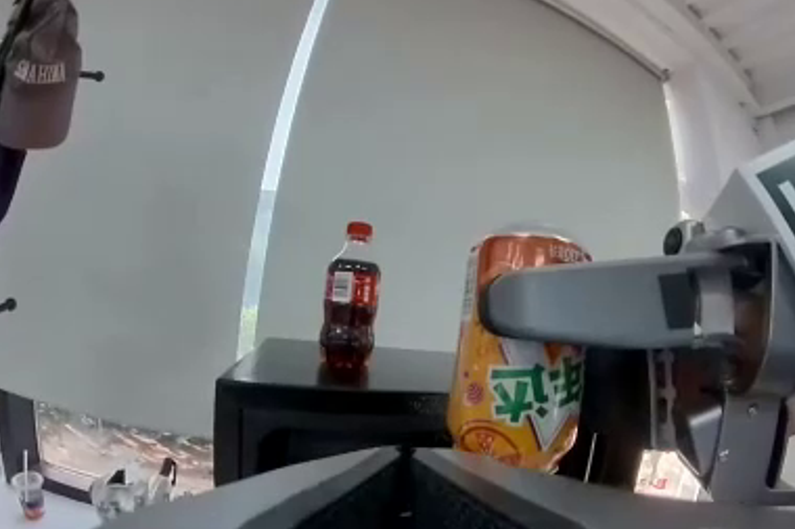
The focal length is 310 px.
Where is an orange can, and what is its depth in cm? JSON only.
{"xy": [519, 356], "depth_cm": 13.0}
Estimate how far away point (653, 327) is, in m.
0.10
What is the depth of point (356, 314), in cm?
33.0
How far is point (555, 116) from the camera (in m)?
1.02
